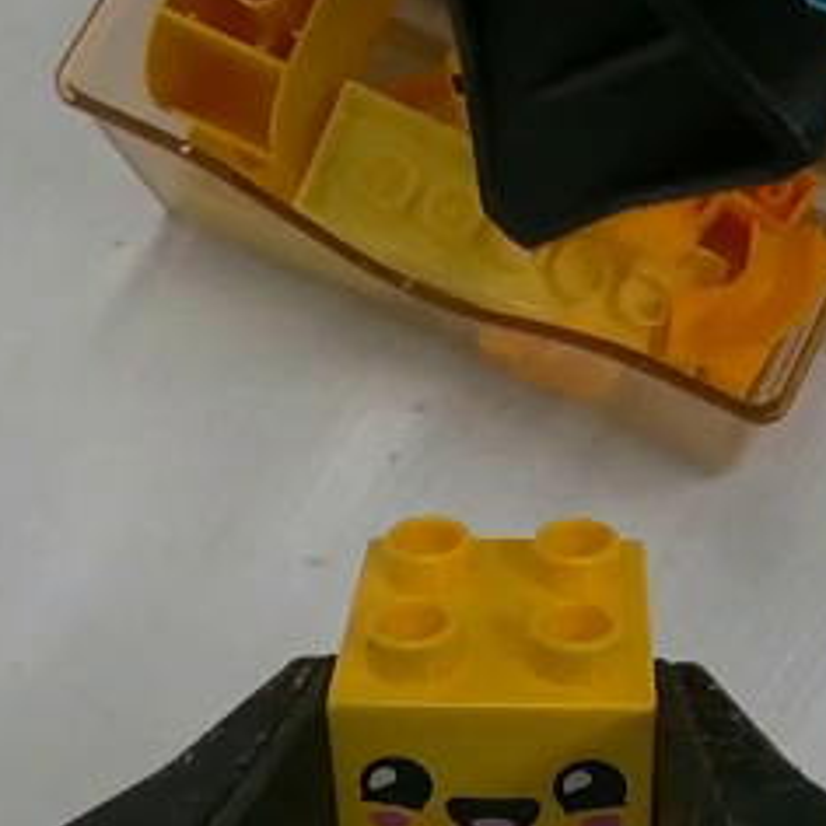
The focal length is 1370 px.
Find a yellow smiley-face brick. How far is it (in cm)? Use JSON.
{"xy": [491, 677], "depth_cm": 13.3}
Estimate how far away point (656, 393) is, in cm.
31.9
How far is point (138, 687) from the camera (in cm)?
31.4
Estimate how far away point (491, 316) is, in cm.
29.7
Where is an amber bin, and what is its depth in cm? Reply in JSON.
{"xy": [663, 400], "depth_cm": 32.2}
